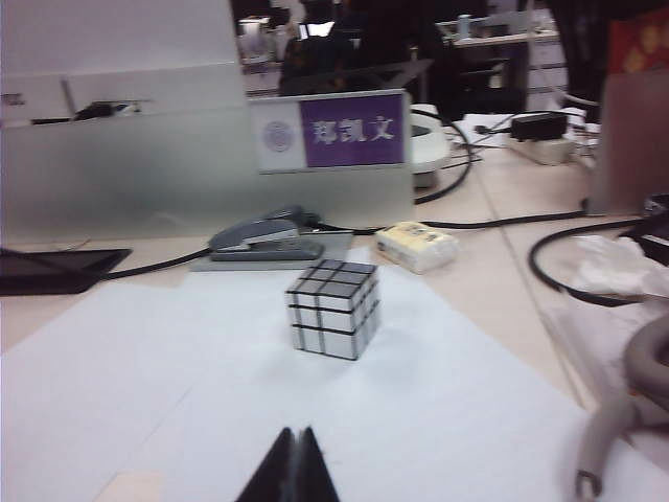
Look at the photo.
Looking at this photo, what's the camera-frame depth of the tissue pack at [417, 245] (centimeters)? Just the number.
49.6

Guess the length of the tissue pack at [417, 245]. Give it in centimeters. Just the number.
8.0

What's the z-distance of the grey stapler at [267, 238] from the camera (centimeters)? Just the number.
55.0

